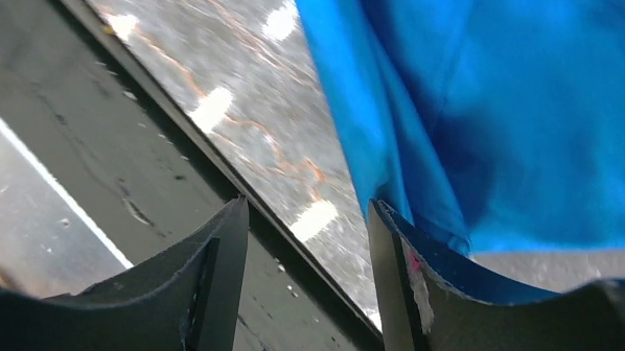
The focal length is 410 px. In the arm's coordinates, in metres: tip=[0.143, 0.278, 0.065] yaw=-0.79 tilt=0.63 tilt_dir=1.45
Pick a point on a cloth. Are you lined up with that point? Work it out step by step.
Cloth: pixel (478, 29)
Where the gripper would land, going straight down: (345, 166)
Offset right in the picture ≈ 0.048 m
Offset up in the picture ≈ 0.061 m
Picture right, in the arm's axes = (cos(yaw), sin(yaw)) = (cos(-0.79), sin(-0.79)) = (0.704, -0.710)
Picture up, in the arm's axes = (-sin(yaw), cos(yaw)) = (0.710, 0.704)
Move = offset right × picture right + offset up × picture up = 0.048 × (0.704, -0.710) + 0.061 × (0.710, 0.704) = (0.077, 0.009) m
Target = tip + move = (0.143, 0.278) + (0.077, 0.009) = (0.220, 0.287) m
Distance to move = √(0.077² + 0.009²) = 0.078 m
Lined up (within 0.02 m)? 0.078 ≥ 0.02, so no
